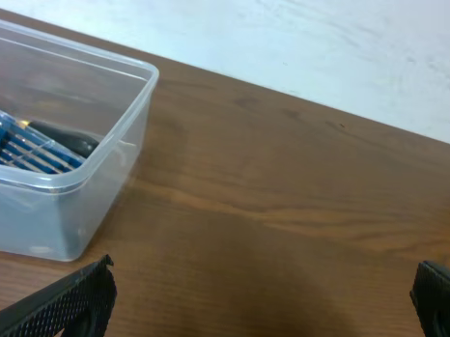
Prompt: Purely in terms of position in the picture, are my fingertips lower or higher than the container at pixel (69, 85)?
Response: lower

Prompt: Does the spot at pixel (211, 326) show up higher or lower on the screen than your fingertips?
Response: lower

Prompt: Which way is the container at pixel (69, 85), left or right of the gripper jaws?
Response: left

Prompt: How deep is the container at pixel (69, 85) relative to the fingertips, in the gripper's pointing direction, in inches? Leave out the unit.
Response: 10.0

